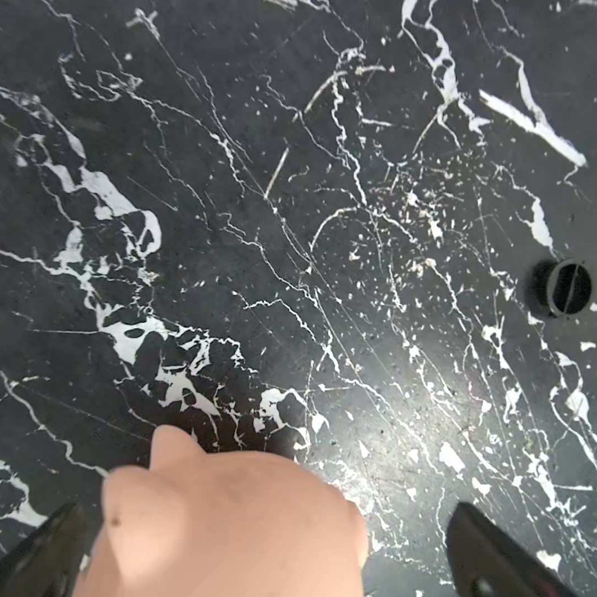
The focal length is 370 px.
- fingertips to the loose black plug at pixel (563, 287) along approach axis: 5.8 in.
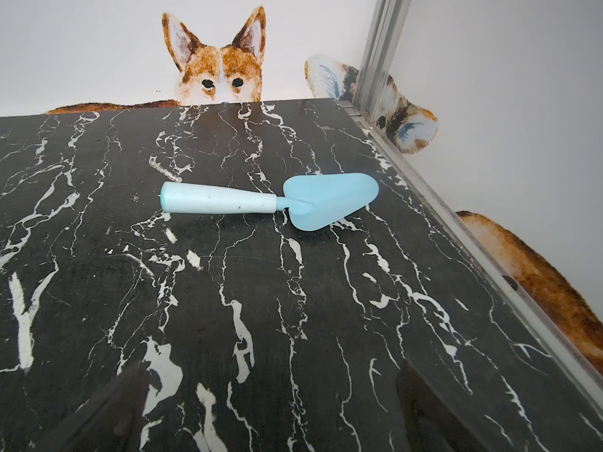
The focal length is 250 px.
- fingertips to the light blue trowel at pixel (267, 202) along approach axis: 6.3 in.
